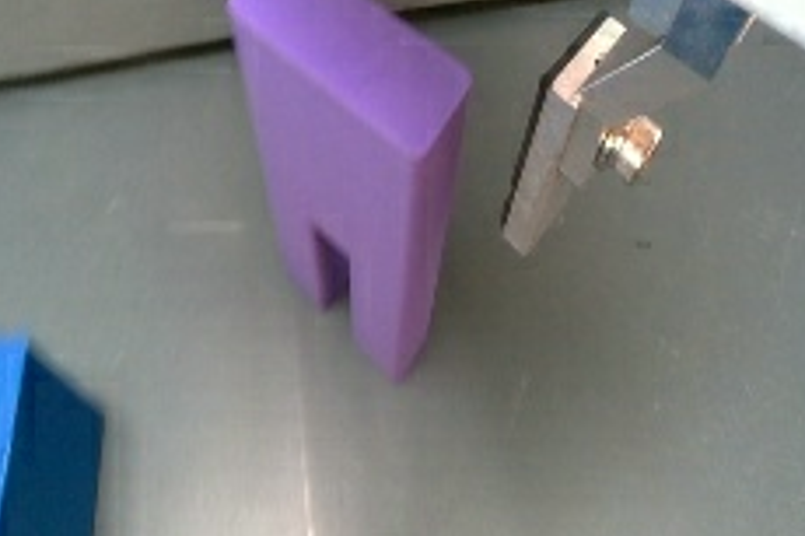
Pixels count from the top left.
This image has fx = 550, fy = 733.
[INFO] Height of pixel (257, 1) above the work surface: 10 centimetres
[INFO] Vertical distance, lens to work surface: 18 centimetres
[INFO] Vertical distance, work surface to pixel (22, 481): 4 centimetres
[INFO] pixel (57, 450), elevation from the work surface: 3 centimetres
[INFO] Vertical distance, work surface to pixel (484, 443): 0 centimetres
